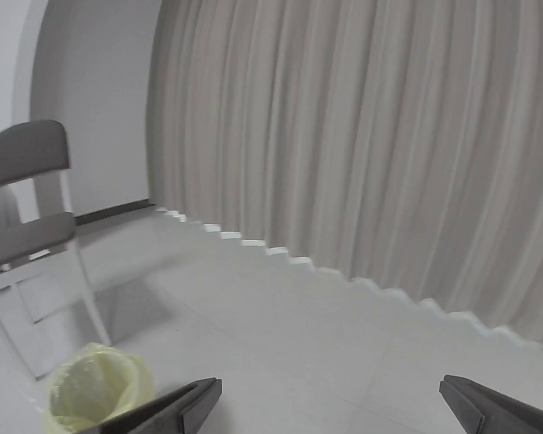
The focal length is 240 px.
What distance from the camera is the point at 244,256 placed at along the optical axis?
1.479m

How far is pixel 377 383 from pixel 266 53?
69.79 inches

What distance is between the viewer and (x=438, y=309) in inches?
36.05

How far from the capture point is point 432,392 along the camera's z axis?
0.513 meters

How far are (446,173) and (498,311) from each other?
2.304 feet

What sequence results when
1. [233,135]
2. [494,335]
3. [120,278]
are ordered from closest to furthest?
[494,335] → [120,278] → [233,135]

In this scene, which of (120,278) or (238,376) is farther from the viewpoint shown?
(120,278)

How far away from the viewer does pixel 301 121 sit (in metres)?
1.240

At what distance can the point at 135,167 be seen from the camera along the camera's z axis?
2.333 m

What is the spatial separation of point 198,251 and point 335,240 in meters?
0.869

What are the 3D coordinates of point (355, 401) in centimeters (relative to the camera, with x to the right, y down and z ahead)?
(22.8, 54.2, 53.7)

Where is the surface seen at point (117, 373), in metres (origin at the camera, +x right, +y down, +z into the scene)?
(-0.388, 0.340, 0.455)

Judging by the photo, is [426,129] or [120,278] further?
[120,278]

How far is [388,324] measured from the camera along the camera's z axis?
0.867 metres

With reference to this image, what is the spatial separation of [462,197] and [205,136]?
5.559 ft

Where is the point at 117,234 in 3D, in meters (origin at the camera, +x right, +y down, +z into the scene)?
(-1.236, 0.095, 1.805)

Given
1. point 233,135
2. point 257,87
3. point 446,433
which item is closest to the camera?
point 446,433

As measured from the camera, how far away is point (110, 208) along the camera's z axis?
221.9cm

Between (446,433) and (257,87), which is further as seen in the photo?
(257,87)

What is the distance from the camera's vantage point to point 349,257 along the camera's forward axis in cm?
120.1

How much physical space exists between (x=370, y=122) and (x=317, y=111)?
1.029ft

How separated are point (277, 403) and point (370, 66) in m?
1.436

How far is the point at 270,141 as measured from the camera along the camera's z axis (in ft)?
4.608
